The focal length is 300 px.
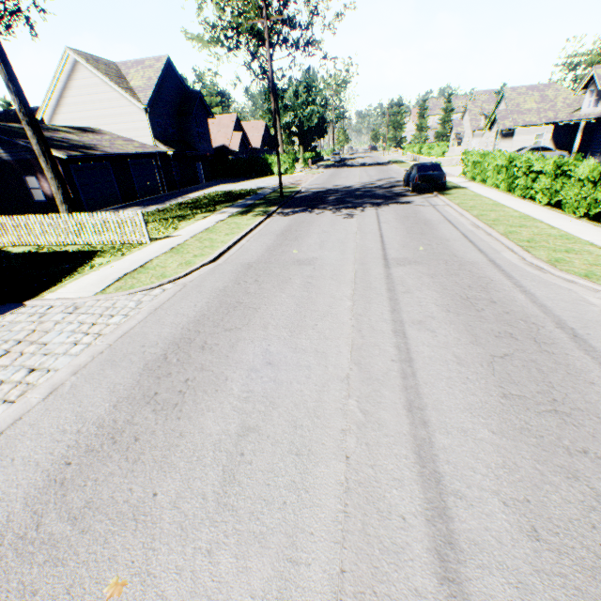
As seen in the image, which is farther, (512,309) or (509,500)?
(512,309)

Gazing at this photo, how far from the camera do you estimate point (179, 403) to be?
4117 millimetres

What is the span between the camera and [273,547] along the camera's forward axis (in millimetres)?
2562

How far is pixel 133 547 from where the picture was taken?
2629mm

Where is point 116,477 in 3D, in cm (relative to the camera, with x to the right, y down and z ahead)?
(-197, 190, 322)

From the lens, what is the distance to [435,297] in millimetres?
6340

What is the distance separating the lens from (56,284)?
8648mm

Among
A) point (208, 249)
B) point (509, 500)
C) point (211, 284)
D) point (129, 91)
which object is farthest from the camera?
point (129, 91)

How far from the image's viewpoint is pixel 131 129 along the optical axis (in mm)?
26328

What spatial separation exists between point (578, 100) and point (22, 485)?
4267cm

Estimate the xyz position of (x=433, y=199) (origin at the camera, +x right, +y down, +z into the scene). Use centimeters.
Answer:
(724, -550, 1638)

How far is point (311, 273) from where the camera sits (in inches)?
315

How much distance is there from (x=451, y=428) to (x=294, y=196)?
19.5 metres

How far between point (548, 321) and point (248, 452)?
5.44m

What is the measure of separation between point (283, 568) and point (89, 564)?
1.65m

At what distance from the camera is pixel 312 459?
3260mm

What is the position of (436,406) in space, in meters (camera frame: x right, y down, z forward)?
(1.71, 1.33, 3.78)

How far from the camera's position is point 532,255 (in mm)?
7816

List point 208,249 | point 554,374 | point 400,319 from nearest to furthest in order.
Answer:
point 554,374
point 400,319
point 208,249

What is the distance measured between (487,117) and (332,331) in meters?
51.6

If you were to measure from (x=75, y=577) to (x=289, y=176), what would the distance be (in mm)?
37105

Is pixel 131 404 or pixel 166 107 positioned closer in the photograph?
pixel 131 404

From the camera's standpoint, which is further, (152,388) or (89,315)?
(89,315)
